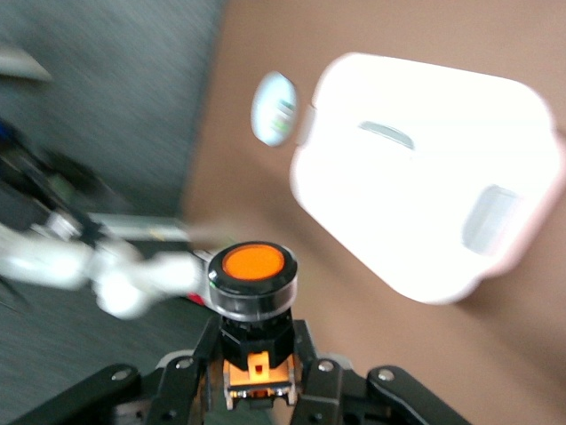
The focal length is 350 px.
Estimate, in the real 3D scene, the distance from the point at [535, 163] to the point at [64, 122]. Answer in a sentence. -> In the real scene, the point at [535, 163] and the point at [64, 122] are separated by 154.4 centimeters, point to point.
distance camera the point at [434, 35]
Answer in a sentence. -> The depth of the point at [434, 35] is 54.5 centimeters.
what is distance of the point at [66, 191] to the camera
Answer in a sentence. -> Relative to the camera, the point at [66, 191] sits at a depth of 41.5 centimeters.
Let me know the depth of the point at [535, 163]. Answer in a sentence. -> Relative to the camera, the point at [535, 163] sits at a depth of 29.7 centimeters.
